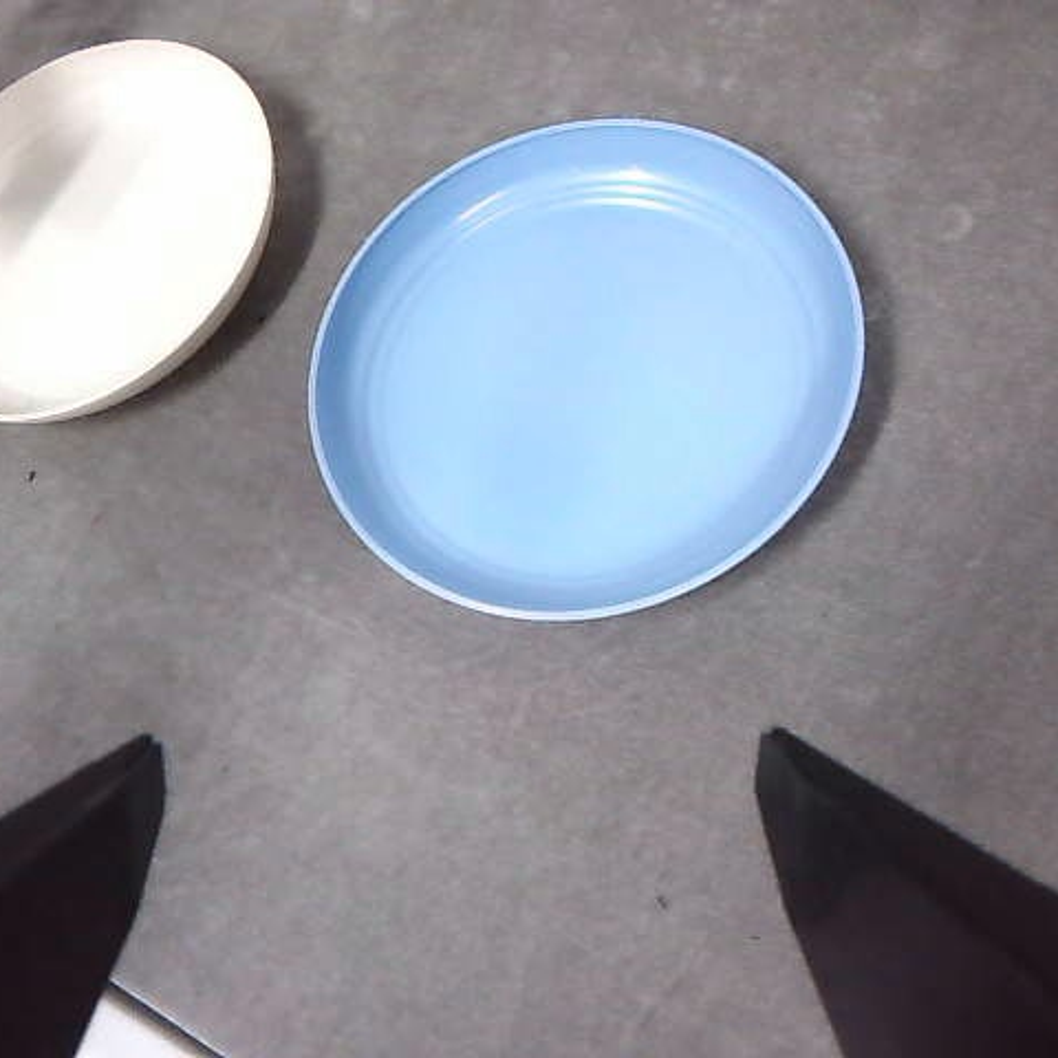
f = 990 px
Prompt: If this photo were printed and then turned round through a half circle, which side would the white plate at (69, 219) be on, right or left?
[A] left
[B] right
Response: B

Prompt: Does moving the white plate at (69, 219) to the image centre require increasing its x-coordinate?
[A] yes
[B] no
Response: A

